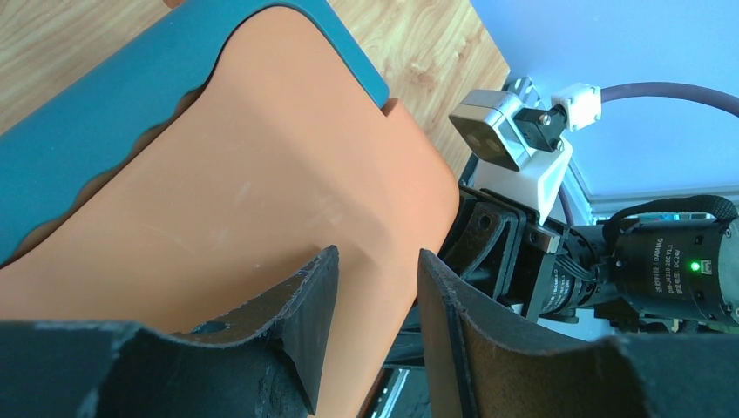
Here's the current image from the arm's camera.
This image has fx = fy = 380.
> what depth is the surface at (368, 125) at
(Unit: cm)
The camera is 16.4 cm from the surface at (368, 125).
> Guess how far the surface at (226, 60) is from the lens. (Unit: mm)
Somewhere near 125 mm.
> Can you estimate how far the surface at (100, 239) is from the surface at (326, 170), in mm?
Looks like 77 mm.
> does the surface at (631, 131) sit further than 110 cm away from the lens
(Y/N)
N
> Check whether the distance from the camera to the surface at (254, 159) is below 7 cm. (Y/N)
N
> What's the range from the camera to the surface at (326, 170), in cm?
That's 14.9 cm.
